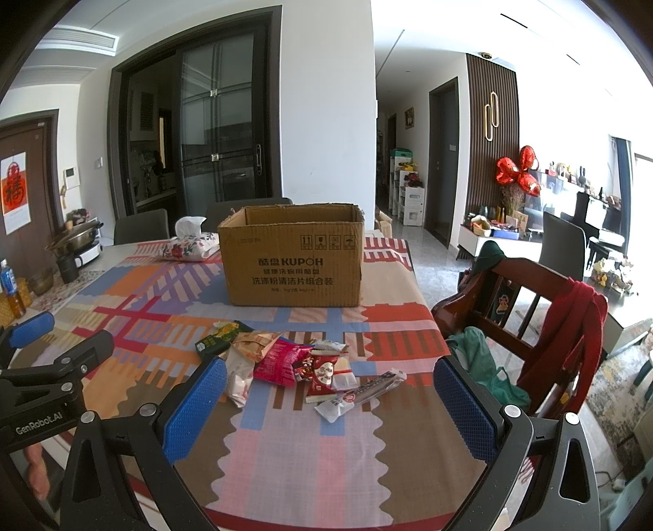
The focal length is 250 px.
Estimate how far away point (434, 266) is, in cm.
235.6
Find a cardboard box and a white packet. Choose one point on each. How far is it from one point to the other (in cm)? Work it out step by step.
Cardboard box: pixel (284, 255), depth ≈ 38.6 cm
White packet: pixel (388, 380), depth ≈ 26.6 cm
Gap in the image plane ≈ 20.6 cm
Depth gap = 38.6 - 26.6 = 12.0 cm
Total distance = √(gap in the image plane² + depth gap²) = √(20.6² + 12.0²) = 23.8 cm
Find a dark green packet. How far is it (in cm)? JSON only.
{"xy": [212, 345], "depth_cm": 31.3}
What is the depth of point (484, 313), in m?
0.553
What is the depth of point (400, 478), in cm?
17.5
